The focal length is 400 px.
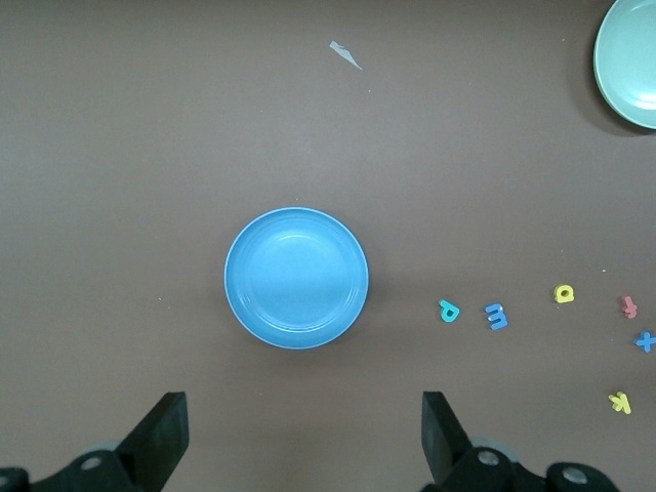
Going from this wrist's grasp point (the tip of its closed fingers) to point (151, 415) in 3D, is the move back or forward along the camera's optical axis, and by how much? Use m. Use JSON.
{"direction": "back", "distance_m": 0.034}

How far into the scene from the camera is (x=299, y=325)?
567 millimetres

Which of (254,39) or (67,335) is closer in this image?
(254,39)

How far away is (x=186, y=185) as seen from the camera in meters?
0.555

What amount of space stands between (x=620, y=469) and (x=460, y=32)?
0.683 meters

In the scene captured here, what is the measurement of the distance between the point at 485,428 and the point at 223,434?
393mm

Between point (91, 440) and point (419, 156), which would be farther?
point (91, 440)

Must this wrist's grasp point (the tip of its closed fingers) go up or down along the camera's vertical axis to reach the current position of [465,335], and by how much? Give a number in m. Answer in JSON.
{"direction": "down", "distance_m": 0.062}

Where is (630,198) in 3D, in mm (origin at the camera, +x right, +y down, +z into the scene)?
(422, -73, 554)

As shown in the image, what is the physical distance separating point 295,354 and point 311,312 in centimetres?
7.0

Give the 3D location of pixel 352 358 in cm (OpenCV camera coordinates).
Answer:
(3.1, 15.8, 58.1)

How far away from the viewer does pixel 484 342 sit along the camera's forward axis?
1.895 ft

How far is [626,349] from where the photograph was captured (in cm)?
57.8

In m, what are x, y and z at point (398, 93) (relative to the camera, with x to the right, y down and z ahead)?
(0.092, -0.214, 0.541)

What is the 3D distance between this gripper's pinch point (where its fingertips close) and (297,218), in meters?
0.400

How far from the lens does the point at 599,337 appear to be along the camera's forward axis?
576 mm

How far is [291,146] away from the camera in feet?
1.801

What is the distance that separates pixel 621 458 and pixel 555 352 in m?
0.199

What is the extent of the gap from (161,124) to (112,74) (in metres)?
0.094

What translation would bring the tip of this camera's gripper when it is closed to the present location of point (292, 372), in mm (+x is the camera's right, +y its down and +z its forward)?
(-46, 117, 420)

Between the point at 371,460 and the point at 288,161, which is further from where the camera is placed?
the point at 371,460

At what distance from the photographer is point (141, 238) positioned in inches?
22.19

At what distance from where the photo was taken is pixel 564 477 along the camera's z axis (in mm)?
95

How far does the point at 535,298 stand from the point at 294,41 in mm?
494

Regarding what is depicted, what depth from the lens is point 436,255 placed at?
1.852ft
